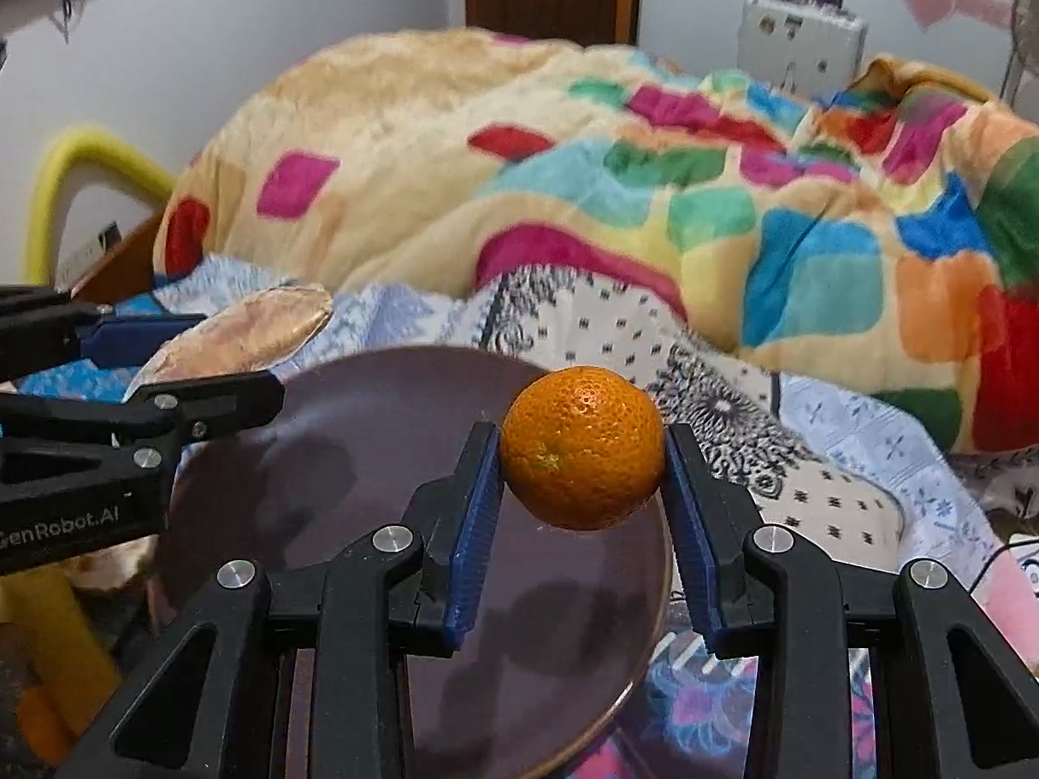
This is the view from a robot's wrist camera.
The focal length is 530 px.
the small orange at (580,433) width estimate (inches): 1.3
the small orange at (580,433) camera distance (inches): 4.0
